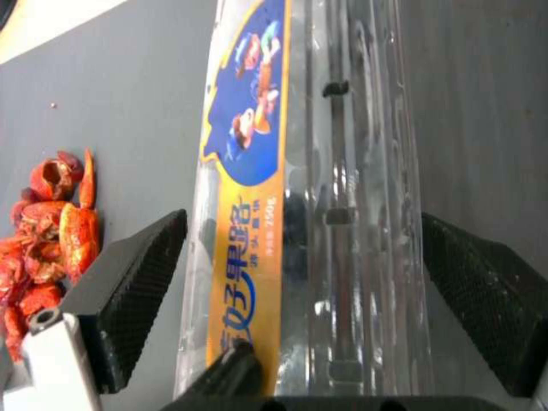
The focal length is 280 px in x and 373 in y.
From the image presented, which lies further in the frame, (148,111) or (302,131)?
(148,111)

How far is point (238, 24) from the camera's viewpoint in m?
0.139

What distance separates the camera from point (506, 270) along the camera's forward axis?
79 millimetres

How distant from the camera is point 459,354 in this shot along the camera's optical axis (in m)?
0.107

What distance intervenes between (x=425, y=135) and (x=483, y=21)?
0.166 ft

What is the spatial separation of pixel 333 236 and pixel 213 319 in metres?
0.052

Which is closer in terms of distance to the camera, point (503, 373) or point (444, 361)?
point (503, 373)

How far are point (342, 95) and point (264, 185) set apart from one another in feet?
0.131

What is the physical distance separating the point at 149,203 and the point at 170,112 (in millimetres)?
57

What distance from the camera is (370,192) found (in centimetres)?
9.8

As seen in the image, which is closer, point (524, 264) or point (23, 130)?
point (524, 264)

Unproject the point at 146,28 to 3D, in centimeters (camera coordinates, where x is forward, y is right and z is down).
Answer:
(26.7, -12.2, -13.0)

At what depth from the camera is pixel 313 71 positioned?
0.364ft

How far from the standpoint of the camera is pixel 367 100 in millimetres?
107

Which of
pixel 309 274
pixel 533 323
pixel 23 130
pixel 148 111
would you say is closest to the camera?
pixel 533 323

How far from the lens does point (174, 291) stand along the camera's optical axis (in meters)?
0.175

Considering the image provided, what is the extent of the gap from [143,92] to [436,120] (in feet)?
0.745

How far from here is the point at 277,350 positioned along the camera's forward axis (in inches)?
3.57

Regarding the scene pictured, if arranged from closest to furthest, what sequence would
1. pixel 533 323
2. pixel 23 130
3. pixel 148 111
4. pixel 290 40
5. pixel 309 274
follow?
pixel 533 323, pixel 309 274, pixel 290 40, pixel 148 111, pixel 23 130

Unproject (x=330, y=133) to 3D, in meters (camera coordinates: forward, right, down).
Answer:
(0.103, 0.021, -0.021)

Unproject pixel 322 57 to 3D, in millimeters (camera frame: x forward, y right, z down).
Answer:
(112, 20, -46)

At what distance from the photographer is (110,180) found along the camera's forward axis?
232 mm

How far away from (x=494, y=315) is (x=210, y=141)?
11.6 cm
